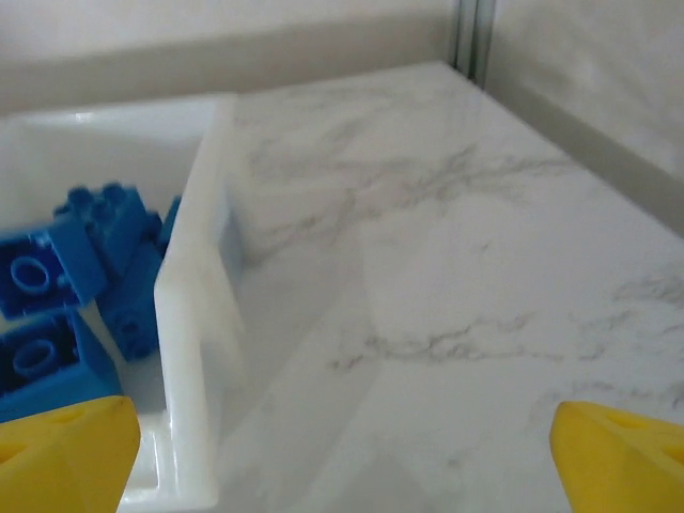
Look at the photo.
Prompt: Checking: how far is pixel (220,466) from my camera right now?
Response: Approx. 0.157 m.

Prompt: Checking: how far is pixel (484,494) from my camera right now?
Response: Approx. 0.144 m.

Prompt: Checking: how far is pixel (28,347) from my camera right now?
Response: Approx. 0.150 m.

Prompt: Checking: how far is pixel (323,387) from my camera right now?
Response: Approx. 0.178 m.

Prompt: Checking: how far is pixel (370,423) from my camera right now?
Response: Approx. 0.165 m.

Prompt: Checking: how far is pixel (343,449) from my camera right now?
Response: Approx. 0.159 m.

